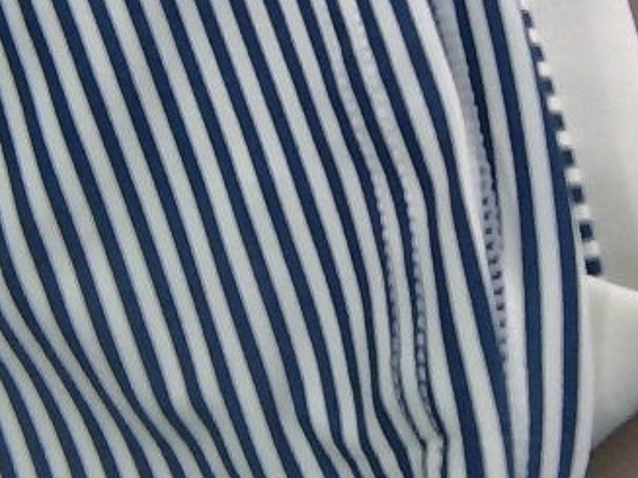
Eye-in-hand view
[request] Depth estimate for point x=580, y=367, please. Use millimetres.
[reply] 157
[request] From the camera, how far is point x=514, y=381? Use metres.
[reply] 0.157
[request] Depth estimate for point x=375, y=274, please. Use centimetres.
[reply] 16.8
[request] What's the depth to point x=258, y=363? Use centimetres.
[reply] 16.9
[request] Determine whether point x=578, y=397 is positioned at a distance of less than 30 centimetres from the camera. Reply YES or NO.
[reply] YES
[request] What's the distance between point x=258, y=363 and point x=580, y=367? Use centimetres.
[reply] 5.8
